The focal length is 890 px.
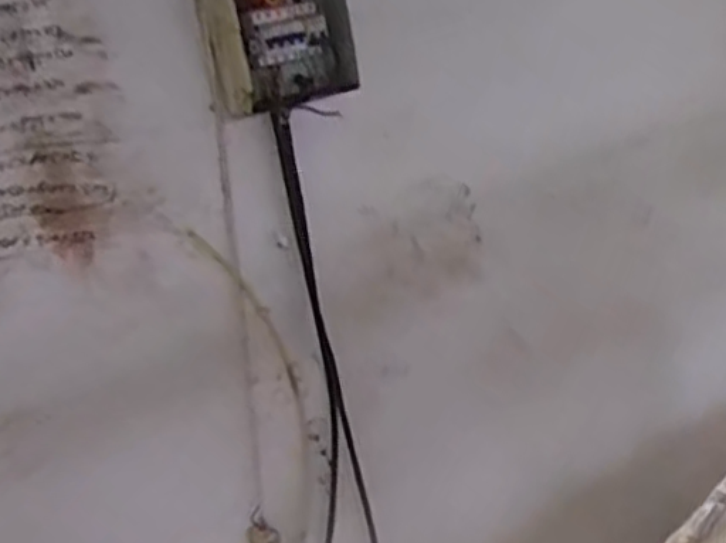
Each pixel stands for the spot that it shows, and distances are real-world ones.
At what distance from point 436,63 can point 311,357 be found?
567 mm

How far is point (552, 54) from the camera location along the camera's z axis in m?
1.801

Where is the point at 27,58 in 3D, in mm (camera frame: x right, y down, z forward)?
(-479, -303, 1322)

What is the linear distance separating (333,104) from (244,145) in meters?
0.165

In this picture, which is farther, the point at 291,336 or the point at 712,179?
the point at 712,179

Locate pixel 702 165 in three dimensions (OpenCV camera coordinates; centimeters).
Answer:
(78.9, -24.8, 203.6)

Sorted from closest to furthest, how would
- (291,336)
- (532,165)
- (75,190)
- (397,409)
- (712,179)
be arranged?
1. (75,190)
2. (291,336)
3. (397,409)
4. (532,165)
5. (712,179)

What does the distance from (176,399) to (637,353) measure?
1.061 metres

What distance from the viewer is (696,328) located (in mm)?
2028

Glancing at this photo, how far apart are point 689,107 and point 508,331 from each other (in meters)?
0.704

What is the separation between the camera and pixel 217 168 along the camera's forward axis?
1408 millimetres

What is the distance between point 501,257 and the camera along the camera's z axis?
5.764 feet

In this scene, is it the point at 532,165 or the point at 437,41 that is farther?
the point at 532,165

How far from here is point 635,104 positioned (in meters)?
1.946

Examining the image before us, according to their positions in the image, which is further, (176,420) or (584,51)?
(584,51)

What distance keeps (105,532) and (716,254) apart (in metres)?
1.467

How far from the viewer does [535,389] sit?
72.44 inches

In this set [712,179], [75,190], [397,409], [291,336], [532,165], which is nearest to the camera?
[75,190]

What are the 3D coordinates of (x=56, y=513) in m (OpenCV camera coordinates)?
(-0.458, 0.363, 1.339)

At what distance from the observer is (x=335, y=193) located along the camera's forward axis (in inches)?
58.18

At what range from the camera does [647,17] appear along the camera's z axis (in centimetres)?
193.1

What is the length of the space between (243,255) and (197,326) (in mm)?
137

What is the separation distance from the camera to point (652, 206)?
1.983 m
